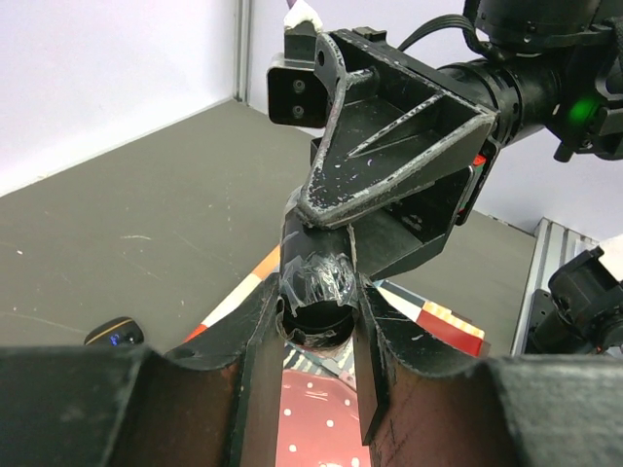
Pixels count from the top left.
Camera-to-small black rounded charging case at pixel (117,333) range?
(A) 166 centimetres (B) 40 centimetres (C) 19 centimetres (D) 81 centimetres

B

i need the depth for the surface at (229,305)
(A) 45 centimetres (B) 65 centimetres

A

Checking: how far is the surface at (286,373) from my camera right now?
(A) 26 centimetres (B) 39 centimetres (C) 17 centimetres

B

How far into the scene is the surface at (576,143), counting from the camera?
(A) 42 centimetres (B) 6 centimetres (C) 22 centimetres (D) 12 centimetres

C

